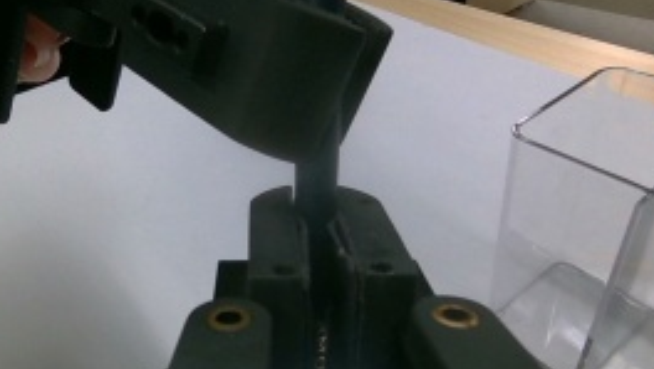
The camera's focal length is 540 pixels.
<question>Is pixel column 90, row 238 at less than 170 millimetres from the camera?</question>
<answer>no</answer>
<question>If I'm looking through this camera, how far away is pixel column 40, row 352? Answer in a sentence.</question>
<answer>Along the camera's viewing axis, pixel column 40, row 352 is 24.6 centimetres out.</answer>
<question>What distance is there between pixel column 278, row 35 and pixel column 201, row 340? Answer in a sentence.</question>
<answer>A string stretched from pixel column 278, row 35 to pixel column 201, row 340 would measure 4.4 centimetres.</answer>
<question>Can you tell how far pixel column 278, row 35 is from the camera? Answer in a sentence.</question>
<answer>Seen from the camera, pixel column 278, row 35 lies at a depth of 7.9 centimetres.</answer>
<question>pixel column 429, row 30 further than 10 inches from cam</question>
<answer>yes</answer>
